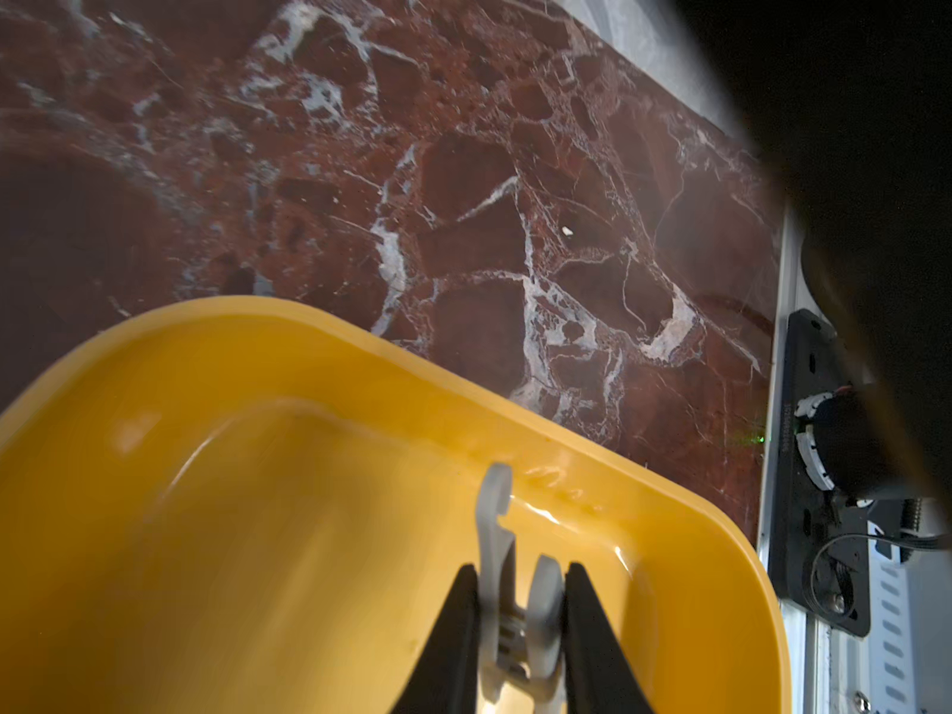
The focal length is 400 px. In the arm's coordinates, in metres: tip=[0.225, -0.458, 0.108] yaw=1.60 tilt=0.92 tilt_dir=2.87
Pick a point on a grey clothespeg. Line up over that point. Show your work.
Grey clothespeg: pixel (488, 536)
Spot straight below the gripper: (521, 581)
Gap right in the image ≈ -0.012 m
Gap up in the image ≈ 0.009 m
Image right, in the arm's axes = (cos(yaw), sin(yaw)) = (cos(1.60), sin(1.60)) = (-0.029, 1.000)
Image up, in the arm's axes = (-sin(yaw), cos(yaw)) = (-1.000, -0.029)
Move = gap right × image right + gap up × image up = -0.012 × (-0.029, 1.000) + 0.009 × (-1.000, -0.029) = (-0.009, -0.012) m
New position = tip + move = (0.225, -0.458) + (-0.009, -0.012) = (0.216, -0.470) m
Length of the move = √((-0.009)² + (-0.012)²) = 0.015 m
Lined up to begin with (within 0.02 m)? 0.015 < 0.02, so yes
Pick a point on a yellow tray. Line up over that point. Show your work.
Yellow tray: pixel (200, 494)
Spot straight below the gripper: (521, 581)
Gap right in the image ≈ -0.094 m
Gap up in the image ≈ 0.023 m
Image right, in the arm's axes = (cos(yaw), sin(yaw)) = (cos(1.60), sin(1.60)) = (-0.029, 1.000)
Image up, in the arm's axes = (-sin(yaw), cos(yaw)) = (-1.000, -0.029)
Move = gap right × image right + gap up × image up = -0.094 × (-0.029, 1.000) + 0.023 × (-1.000, -0.029) = (-0.020, -0.095) m
New position = tip + move = (0.225, -0.458) + (-0.020, -0.095) = (0.205, -0.553) m
Length of the move = √((-0.020)² + (-0.095)²) = 0.097 m
Lined up to begin with (within 0.02 m)? 0.097 ≥ 0.02, so no
